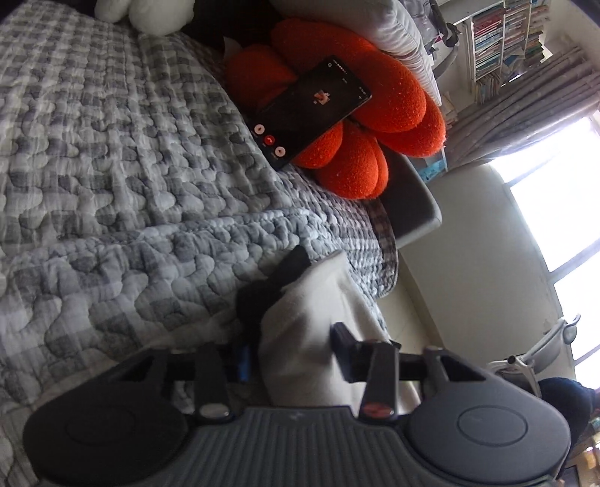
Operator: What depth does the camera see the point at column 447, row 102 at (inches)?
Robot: 57.1in
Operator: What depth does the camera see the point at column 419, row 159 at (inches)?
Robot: 60.2in
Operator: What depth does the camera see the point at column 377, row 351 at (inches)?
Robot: 3.7in
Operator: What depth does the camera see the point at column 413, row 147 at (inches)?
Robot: 16.0in
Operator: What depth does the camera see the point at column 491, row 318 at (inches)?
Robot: 65.6in
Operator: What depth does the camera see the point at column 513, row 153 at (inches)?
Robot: 55.5in
